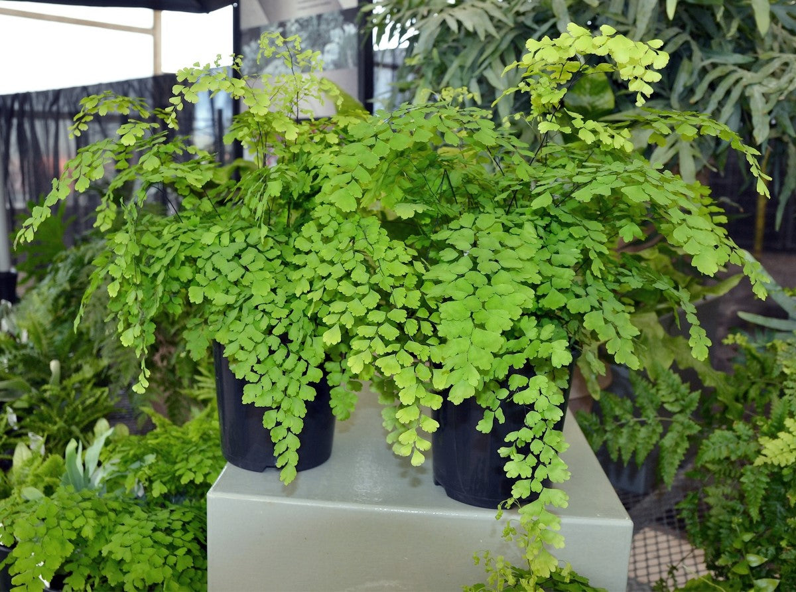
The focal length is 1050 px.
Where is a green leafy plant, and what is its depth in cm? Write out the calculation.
Location: (519, 257)
Endpoints: (419, 460), (602, 30)
Size in the image = sqrt((602 - 419)**2 + (460 - 30)**2) = 467 px
Real size ~ 62.0 cm
Distance = focal length * real size / size in the image = 1050 * 62.0 / 467 = 139.4 cm
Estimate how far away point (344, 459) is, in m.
1.677
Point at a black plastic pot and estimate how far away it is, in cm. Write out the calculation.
Location: (477, 450)
Endpoints: (447, 495), (573, 362)
Size in the image = sqrt((573 - 447)**2 + (495 - 362)**2) = 183 px
Real size ~ 26.0 cm
Distance = focal length * real size / size in the image = 1050 * 26.0 / 183 = 149.2 cm
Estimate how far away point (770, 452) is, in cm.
178.6
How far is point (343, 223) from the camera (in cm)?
140.9
